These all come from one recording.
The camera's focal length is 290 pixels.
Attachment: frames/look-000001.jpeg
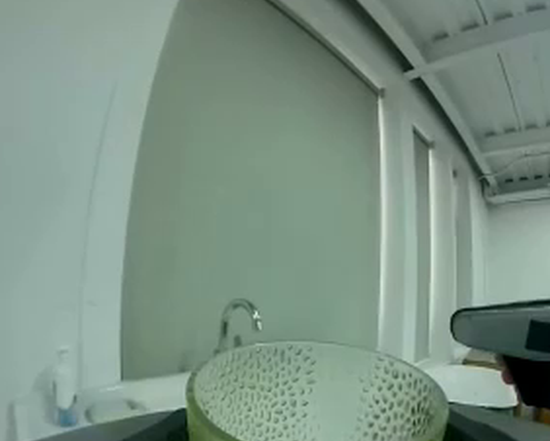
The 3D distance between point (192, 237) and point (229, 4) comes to 1.1 m.
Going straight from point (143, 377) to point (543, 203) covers 5.2 m.
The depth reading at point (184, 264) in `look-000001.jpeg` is 0.9 m.
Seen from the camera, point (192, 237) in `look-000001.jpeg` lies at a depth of 1.0 m.
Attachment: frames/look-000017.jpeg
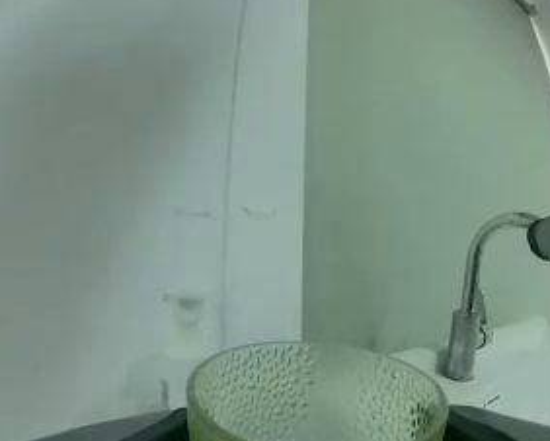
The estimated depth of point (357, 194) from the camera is 0.6 m.
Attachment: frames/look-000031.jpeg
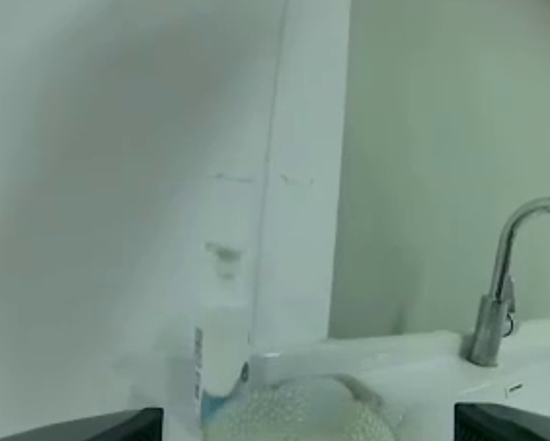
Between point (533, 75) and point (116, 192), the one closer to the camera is point (116, 192).
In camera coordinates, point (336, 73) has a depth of 0.4 m.
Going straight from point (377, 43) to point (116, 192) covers 0.6 m.
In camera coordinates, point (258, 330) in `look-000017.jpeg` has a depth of 0.3 m.
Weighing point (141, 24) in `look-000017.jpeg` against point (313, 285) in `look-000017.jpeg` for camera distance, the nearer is point (141, 24) in `look-000017.jpeg`.
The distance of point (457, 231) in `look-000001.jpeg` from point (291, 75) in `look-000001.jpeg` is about 2.6 m.
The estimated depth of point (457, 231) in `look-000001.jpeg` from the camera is 3.0 m.
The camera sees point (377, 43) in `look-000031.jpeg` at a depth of 0.6 m.
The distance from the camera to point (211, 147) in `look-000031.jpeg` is 0.3 m.
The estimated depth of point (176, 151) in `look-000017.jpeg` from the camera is 0.3 m.
